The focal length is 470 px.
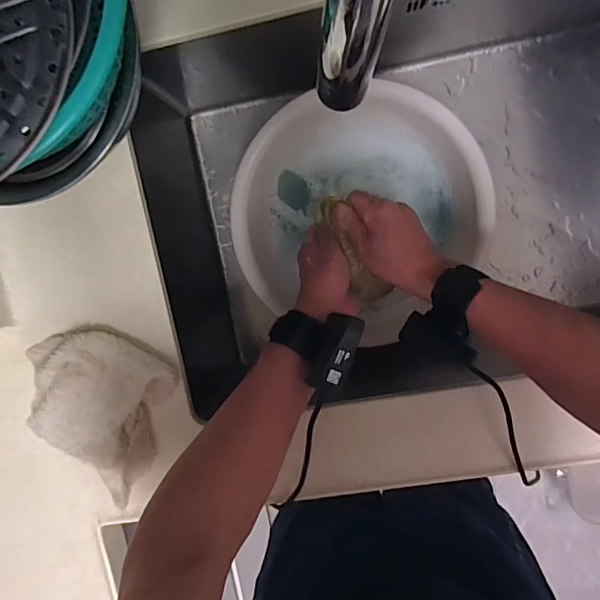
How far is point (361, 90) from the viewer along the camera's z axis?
0.672 feet

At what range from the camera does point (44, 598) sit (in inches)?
21.67

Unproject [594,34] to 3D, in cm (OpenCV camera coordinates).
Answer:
(38.4, -34.7, 60.6)

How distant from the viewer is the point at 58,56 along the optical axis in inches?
11.20

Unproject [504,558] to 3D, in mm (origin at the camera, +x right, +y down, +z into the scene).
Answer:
(278, 351, 634)

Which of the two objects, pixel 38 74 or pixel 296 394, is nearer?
pixel 38 74

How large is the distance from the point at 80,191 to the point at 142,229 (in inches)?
2.82

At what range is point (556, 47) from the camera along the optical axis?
2.018 ft

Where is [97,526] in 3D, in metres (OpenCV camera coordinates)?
(-0.229, 0.256, 0.527)

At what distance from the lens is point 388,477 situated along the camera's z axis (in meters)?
0.50

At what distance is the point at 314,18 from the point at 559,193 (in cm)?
40.1

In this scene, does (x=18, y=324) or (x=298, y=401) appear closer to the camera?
(x=298, y=401)

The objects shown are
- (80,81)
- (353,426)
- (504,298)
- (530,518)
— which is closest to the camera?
(80,81)

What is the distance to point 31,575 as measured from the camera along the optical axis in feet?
1.80

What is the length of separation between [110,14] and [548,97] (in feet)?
1.89

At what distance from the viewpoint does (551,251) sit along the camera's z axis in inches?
25.59

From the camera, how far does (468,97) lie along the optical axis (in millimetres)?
626

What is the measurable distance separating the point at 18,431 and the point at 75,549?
156 mm

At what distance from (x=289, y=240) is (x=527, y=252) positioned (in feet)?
1.10

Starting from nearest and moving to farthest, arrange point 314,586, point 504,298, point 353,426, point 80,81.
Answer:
point 80,81
point 504,298
point 353,426
point 314,586

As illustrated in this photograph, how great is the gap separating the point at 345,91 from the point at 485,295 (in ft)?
0.84

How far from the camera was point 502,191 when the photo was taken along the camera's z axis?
64.4 centimetres

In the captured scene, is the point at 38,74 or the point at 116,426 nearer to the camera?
the point at 38,74
